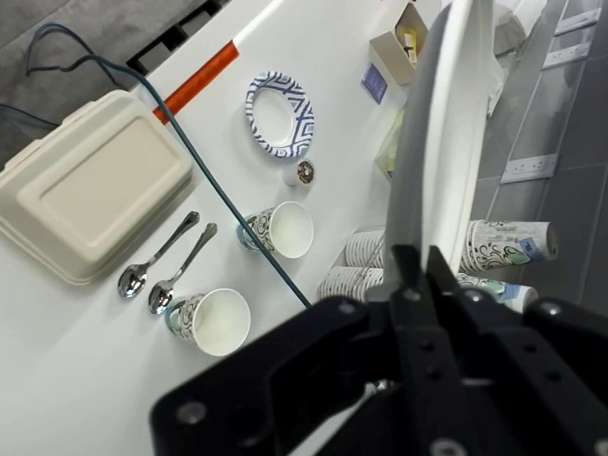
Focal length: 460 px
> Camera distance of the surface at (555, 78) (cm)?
116.7
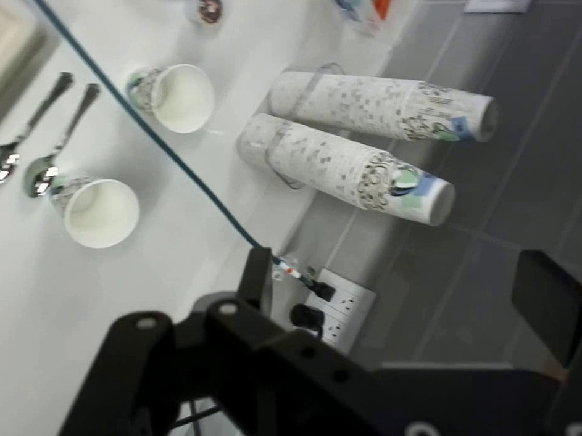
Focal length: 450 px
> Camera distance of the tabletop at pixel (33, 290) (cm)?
65.0
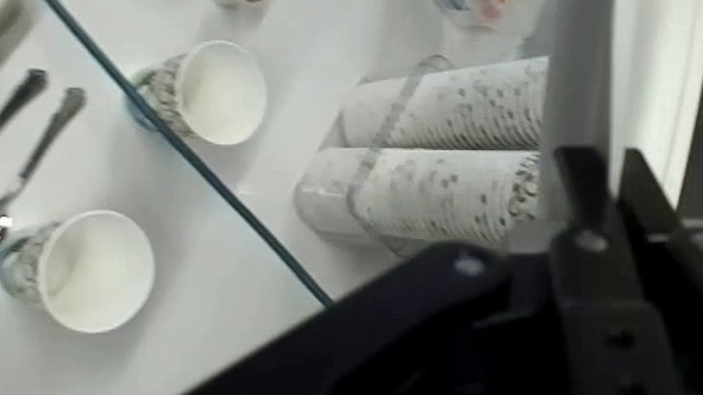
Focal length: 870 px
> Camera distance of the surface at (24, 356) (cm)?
74.9
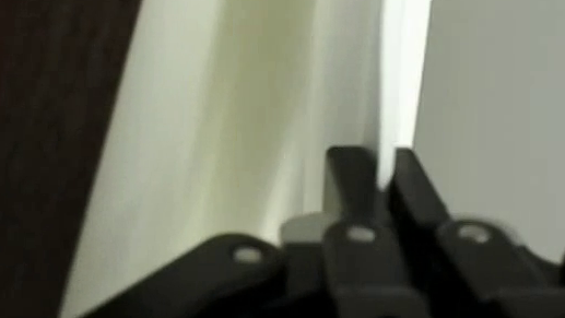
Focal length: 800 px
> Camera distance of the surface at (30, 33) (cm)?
13.1
